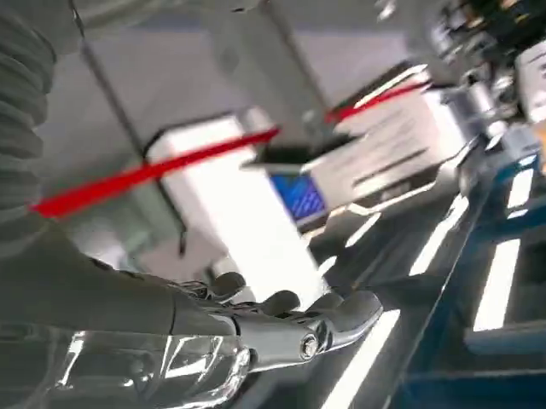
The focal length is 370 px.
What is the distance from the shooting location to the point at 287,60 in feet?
4.78

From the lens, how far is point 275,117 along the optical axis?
1455 millimetres

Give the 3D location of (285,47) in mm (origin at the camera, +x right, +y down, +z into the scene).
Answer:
(50, -625, 1464)

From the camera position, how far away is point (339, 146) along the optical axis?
1.47 m

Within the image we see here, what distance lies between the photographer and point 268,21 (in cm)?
144.6

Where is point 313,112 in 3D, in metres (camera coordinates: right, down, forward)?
(0.164, -0.371, 1.478)

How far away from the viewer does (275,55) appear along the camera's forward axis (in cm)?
143.2

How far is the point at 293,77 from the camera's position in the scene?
1458 millimetres

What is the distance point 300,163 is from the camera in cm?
131.2

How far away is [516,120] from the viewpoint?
6.019 ft

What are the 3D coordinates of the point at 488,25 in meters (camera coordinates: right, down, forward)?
(1.067, -0.887, 1.768)

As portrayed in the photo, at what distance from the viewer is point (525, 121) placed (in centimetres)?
178.4
